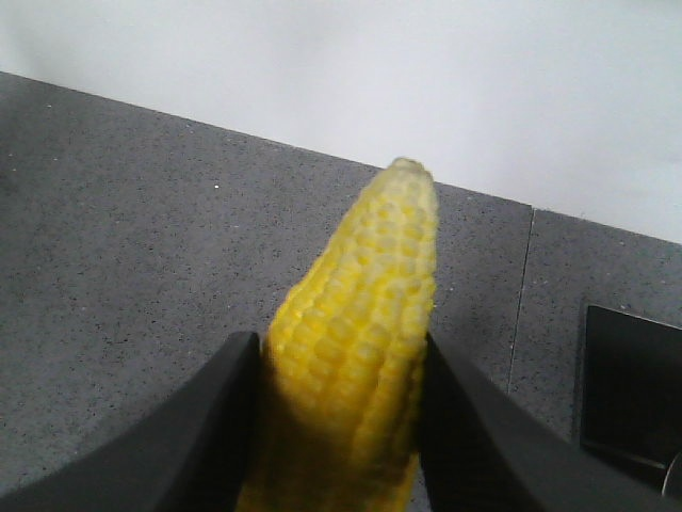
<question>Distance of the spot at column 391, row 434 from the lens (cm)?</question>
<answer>10</answer>
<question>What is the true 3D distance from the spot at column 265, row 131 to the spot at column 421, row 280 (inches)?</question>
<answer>21</answer>
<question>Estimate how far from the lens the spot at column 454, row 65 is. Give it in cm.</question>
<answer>46</answer>
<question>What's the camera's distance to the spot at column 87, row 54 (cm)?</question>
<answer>61</answer>
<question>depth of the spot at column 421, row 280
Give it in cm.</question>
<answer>11</answer>
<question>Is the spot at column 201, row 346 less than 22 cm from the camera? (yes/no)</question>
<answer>No</answer>
